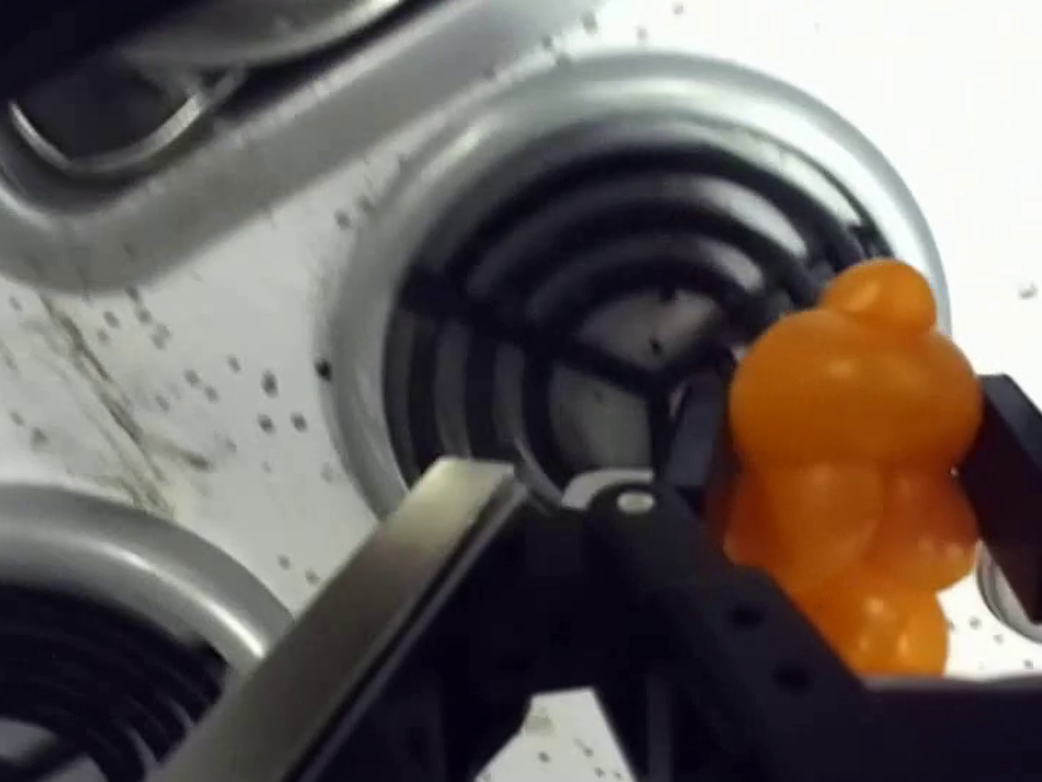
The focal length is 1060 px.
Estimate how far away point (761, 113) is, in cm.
22.0
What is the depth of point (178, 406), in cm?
23.0
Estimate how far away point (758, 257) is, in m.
0.229
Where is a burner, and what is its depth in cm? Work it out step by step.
Pixel: (647, 198)
Opposite edges: (339, 417), (840, 121)
Size in pixels = sqrt((840 - 339)^2 + (417 - 121)^2) = 582 px
Actual size: about 12.4 cm
Depth = focal length * actual size / size in pixels = 1060 * 12.4 / 582 = 22.6 cm
